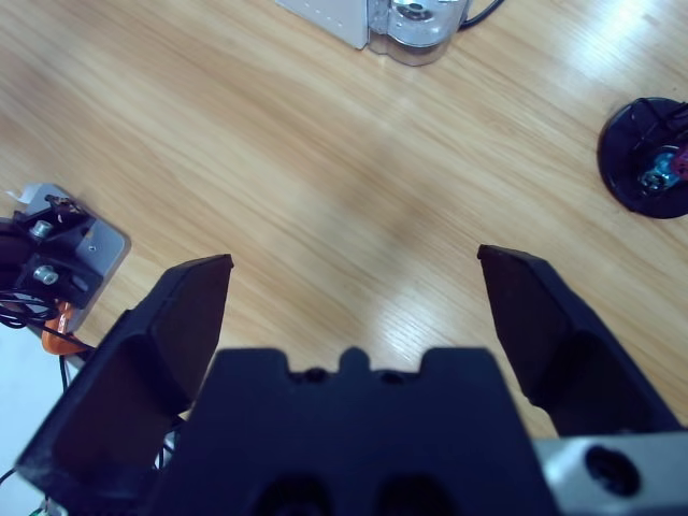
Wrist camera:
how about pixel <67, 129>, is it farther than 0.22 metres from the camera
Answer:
yes
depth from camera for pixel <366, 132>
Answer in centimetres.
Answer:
29.8
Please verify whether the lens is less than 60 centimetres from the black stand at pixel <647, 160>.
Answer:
yes
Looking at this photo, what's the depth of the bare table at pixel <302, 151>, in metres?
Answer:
0.301
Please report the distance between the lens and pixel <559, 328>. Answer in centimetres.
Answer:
7.7
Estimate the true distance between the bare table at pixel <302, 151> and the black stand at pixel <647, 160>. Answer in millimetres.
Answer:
297
